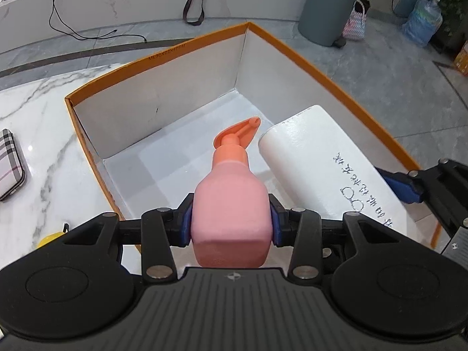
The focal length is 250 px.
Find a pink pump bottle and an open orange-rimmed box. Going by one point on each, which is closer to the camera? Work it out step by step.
Pink pump bottle: at (231, 211), depth ≈ 10.9 cm
Open orange-rimmed box: at (154, 58), depth ≈ 20.9 cm
Depths: 10.9 < 20.9
Closer to the camera: pink pump bottle
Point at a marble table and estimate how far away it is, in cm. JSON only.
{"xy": [32, 104], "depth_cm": 29.8}
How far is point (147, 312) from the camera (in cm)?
4.4
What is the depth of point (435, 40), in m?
1.622
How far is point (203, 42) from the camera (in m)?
0.240
